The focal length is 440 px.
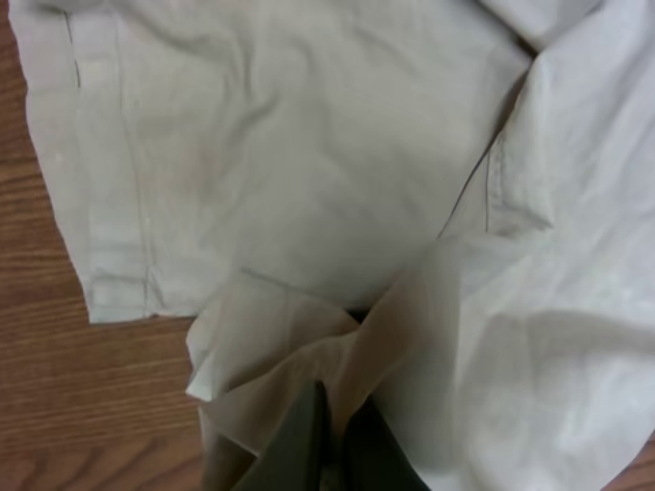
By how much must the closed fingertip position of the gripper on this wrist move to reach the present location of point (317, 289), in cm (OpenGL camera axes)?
(-0.7, 1.1, -13.3)

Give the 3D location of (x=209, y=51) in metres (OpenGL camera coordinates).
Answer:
(-0.059, 0.098, -0.224)

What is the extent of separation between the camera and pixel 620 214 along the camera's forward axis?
0.709 ft

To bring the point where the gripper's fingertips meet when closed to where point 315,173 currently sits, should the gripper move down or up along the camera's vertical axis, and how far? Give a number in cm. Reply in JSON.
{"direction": "up", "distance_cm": 7.0}

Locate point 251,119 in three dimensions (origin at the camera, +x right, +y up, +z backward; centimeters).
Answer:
(-3.8, 6.3, -22.4)

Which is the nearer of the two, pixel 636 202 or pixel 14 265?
pixel 636 202

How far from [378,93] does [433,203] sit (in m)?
0.061

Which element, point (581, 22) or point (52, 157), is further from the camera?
point (52, 157)

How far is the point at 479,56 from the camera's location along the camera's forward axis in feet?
0.705

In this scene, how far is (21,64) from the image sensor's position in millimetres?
242

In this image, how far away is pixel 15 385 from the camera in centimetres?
24.0

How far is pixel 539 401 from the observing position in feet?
0.682

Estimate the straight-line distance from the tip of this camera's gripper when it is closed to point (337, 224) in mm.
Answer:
136

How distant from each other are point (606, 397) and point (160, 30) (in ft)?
0.941

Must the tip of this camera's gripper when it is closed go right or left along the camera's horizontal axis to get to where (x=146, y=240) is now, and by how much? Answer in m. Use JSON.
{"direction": "left", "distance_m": 0.093}

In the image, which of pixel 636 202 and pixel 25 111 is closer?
pixel 636 202

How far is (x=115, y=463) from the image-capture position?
23.6 centimetres

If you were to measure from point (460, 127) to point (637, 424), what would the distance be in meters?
0.172

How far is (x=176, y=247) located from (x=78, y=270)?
5.7 centimetres

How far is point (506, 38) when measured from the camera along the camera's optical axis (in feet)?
0.699

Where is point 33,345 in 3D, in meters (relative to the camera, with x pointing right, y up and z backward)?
(-0.157, -0.054, -0.240)

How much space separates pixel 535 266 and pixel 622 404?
0.079 m

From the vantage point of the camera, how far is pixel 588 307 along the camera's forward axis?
0.710ft

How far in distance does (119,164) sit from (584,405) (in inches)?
10.25

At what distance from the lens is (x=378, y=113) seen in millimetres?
220
